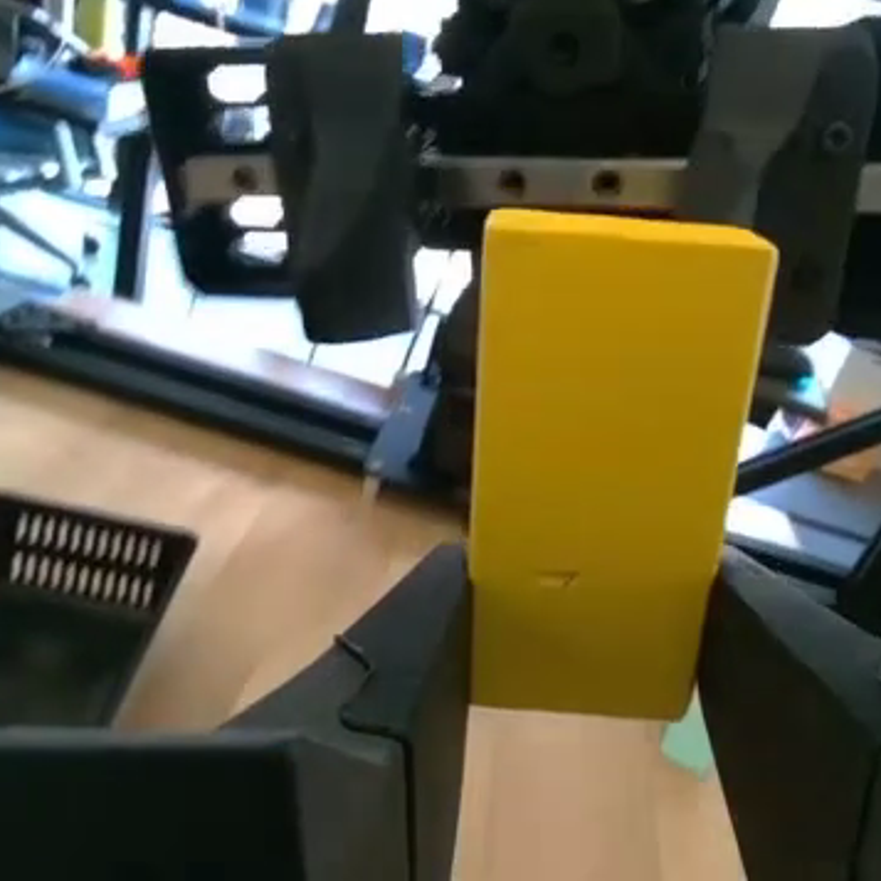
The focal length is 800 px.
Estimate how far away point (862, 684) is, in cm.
6.6
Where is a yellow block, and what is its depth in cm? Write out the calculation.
Location: (625, 302)
Endpoints: (475, 455), (733, 474)
Span in the image = √((733 − 475)² + (474 − 455)²) = 259 px
Actual span ≈ 3.0 cm
Distance = focal length × actual span / span in the image = 800 × 3.0 / 259 = 9.3 cm
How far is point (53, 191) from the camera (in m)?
2.78
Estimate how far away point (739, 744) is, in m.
0.09
